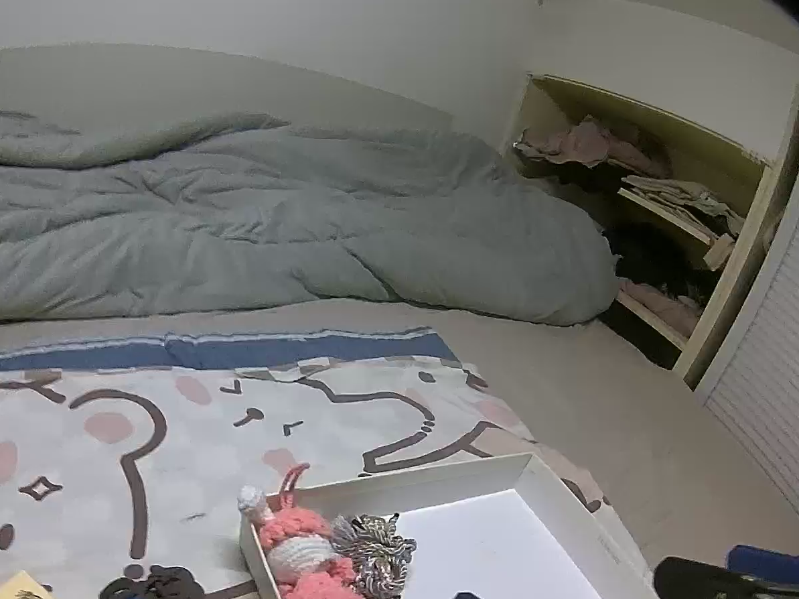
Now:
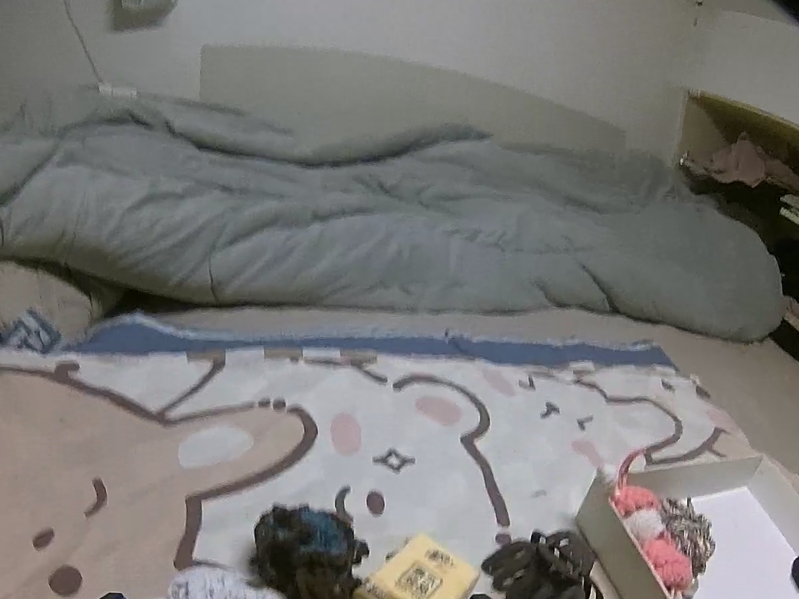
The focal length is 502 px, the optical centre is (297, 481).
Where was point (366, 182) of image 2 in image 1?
[128, 181]
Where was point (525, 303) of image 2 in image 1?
[278, 297]
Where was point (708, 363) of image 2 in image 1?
[509, 349]
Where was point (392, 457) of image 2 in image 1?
[40, 485]
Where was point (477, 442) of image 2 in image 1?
[139, 461]
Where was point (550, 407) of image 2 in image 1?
[251, 412]
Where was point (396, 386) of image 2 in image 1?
[72, 405]
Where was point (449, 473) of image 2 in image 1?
[95, 499]
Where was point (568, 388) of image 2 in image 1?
[284, 390]
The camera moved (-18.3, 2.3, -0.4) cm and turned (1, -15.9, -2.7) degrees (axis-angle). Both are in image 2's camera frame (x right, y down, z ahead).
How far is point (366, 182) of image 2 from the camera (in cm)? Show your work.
In image 1: (128, 181)
Lens distortion: too large to triangulate
Depth by eye ≈ 79.1 cm
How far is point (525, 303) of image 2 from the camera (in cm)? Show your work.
In image 1: (278, 297)
Lens distortion: too large to triangulate
Depth by eye ≈ 70.4 cm
